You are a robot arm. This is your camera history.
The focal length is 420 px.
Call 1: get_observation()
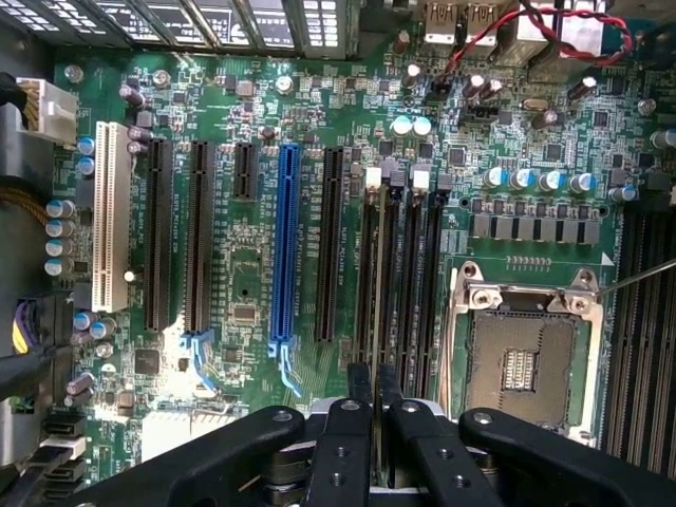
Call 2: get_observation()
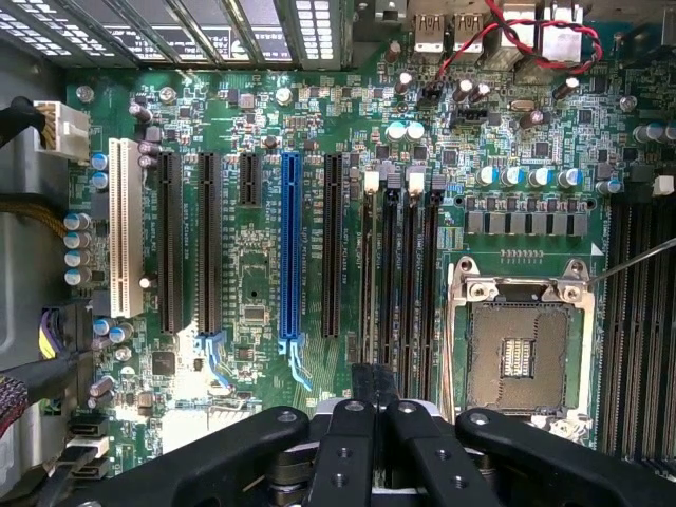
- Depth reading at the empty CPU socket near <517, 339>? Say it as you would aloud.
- twenty-one centimetres
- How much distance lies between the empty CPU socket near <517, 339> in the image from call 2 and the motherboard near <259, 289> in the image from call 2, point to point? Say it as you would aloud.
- thirteen centimetres
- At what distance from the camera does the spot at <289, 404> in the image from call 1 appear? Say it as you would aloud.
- twenty centimetres
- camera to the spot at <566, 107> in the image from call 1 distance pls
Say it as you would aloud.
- nineteen centimetres
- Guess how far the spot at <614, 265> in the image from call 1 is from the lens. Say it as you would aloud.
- twenty centimetres
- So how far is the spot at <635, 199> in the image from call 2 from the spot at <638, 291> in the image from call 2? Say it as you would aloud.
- five centimetres
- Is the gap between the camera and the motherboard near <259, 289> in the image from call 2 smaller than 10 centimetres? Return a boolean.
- false
